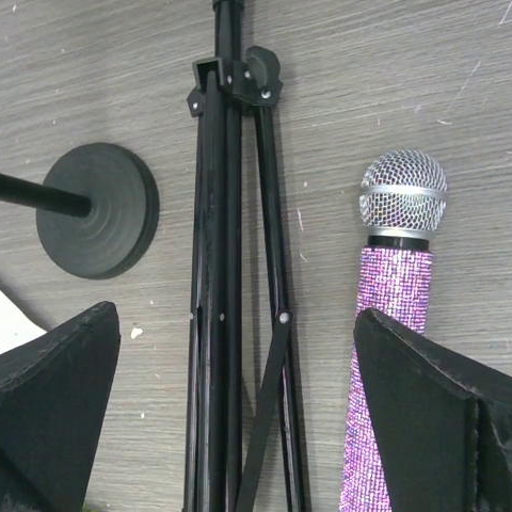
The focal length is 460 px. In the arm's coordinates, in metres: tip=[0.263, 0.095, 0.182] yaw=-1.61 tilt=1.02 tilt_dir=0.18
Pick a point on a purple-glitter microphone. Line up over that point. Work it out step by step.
Purple-glitter microphone: at (402, 187)
Where the gripper would land: (326, 315)
Offset right in the image: about 0.052 m
Offset up in the image: about 0.069 m
Image right, in the arm's axes = (cos(yaw), sin(yaw)) = (cos(-1.61), sin(-1.61)) = (-0.039, -0.999)
Image up, in the arm's axes = (-sin(yaw), cos(yaw)) = (0.999, -0.039)
Move = offset right * image right + offset up * image up = 0.052 * (-0.039, -0.999) + 0.069 * (0.999, -0.039) = (0.067, -0.055) m
Target = tip + move = (0.263, 0.095) + (0.067, -0.055) = (0.330, 0.040) m
Distance to move = sqrt(0.067^2 + (-0.055)^2) = 0.087 m
Lined up before the move (within 0.02 m)? 0.087 >= 0.02, so no
